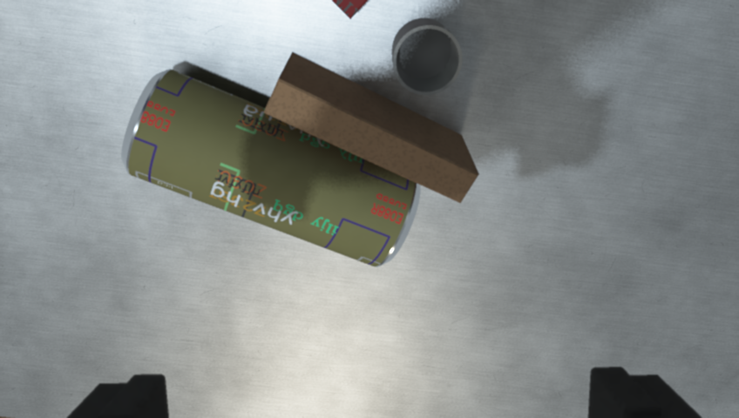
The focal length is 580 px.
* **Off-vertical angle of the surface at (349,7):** 89 degrees
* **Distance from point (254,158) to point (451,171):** 3.4 inches
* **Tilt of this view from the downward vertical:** 27 degrees
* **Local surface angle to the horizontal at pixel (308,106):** 0 degrees
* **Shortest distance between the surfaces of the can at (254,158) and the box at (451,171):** 0.2 inches
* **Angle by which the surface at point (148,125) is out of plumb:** 68 degrees
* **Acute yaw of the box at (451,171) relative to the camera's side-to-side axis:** 27 degrees
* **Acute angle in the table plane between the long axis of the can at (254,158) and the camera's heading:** 65 degrees
